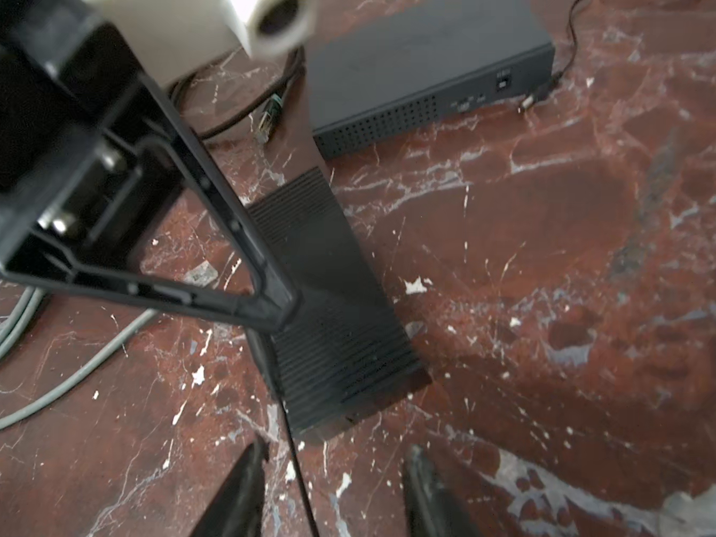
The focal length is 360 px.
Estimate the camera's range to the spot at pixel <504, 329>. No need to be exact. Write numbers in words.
Nineteen centimetres.
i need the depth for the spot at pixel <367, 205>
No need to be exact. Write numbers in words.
Twenty-four centimetres.
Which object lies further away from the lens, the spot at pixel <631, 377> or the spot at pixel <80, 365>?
The spot at pixel <80, 365>.
